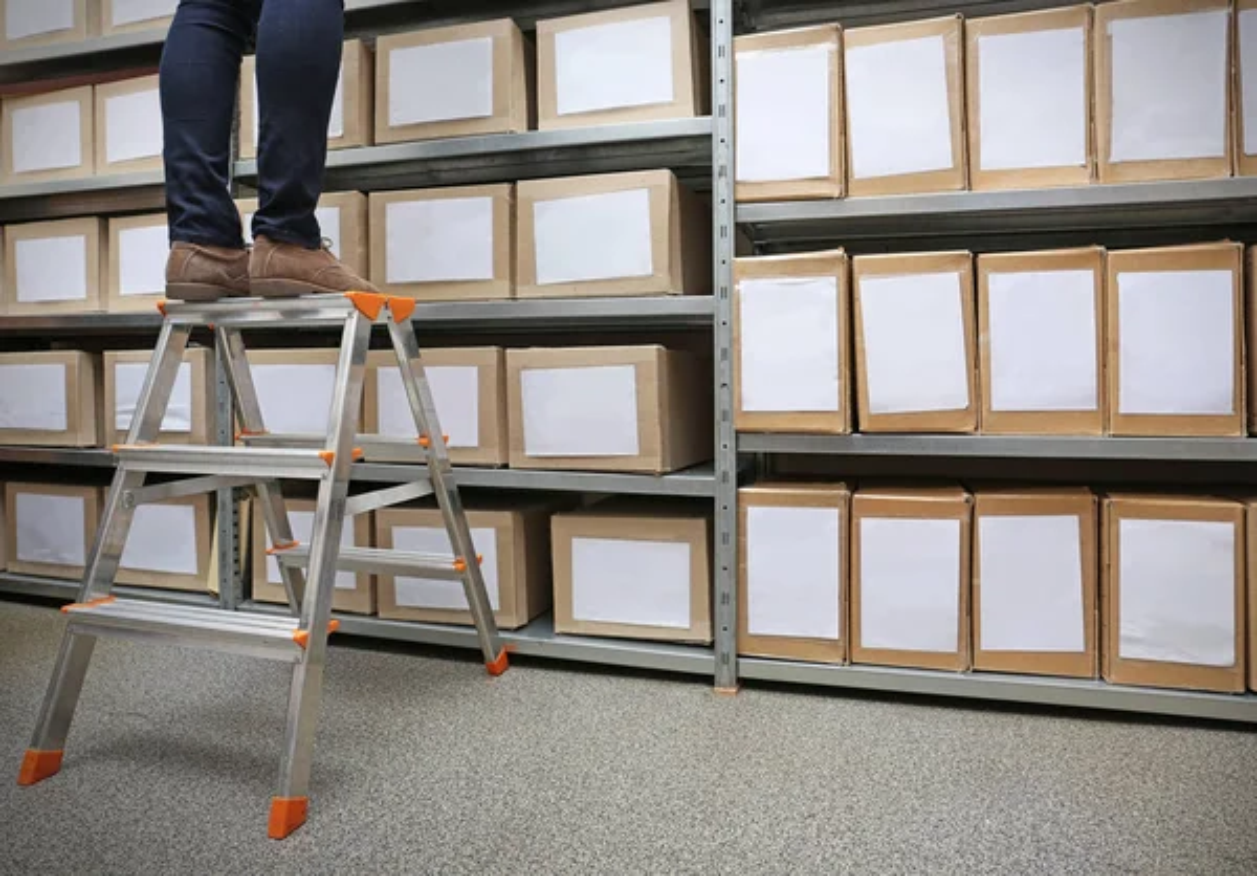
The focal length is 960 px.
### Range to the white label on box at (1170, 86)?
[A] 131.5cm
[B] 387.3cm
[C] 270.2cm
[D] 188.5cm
D

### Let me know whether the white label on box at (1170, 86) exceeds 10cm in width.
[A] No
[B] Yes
B

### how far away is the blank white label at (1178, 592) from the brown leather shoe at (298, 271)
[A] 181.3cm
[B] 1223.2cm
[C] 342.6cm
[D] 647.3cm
A

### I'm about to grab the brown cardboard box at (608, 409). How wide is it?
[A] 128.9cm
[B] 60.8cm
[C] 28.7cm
C

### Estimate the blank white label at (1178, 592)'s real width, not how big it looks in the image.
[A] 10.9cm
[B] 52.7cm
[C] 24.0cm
C

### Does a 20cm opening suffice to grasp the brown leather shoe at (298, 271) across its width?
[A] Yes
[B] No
A

